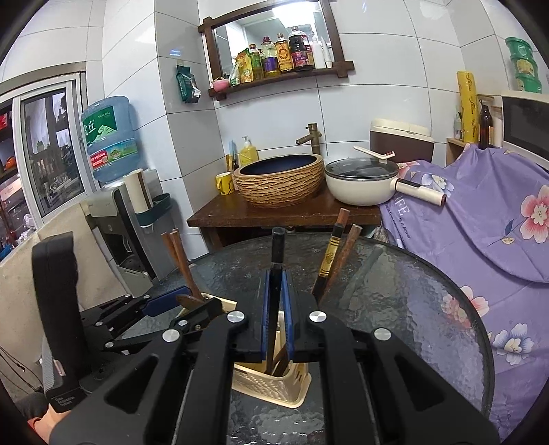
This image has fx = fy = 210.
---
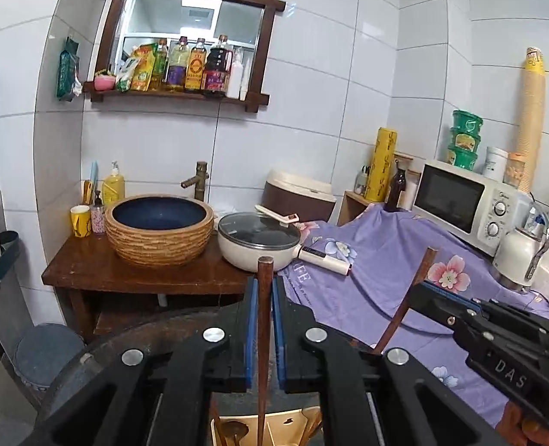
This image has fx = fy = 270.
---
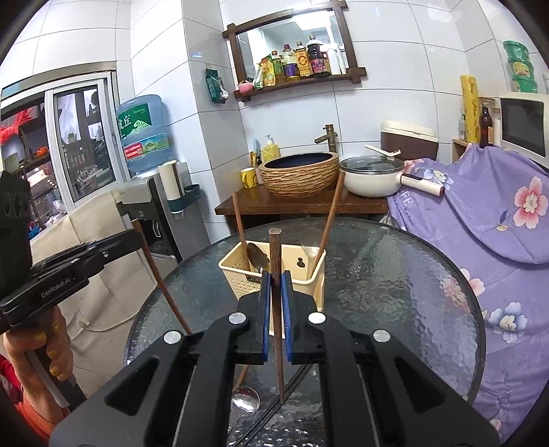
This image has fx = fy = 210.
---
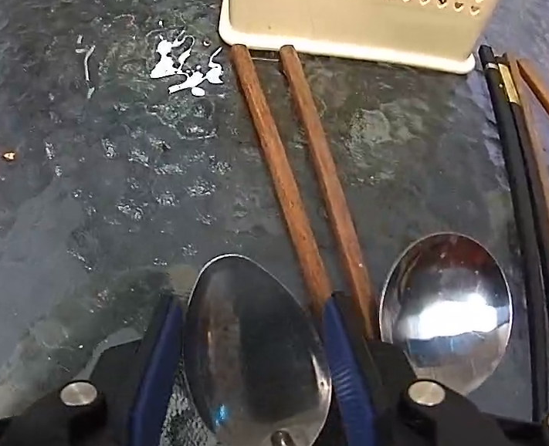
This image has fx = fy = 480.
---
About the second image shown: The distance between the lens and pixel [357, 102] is 1.203 metres.
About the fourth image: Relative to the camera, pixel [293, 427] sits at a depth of 0.111 metres.
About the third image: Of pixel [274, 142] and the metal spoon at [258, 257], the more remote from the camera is pixel [274, 142].
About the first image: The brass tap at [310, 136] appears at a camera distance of 0.936 metres.
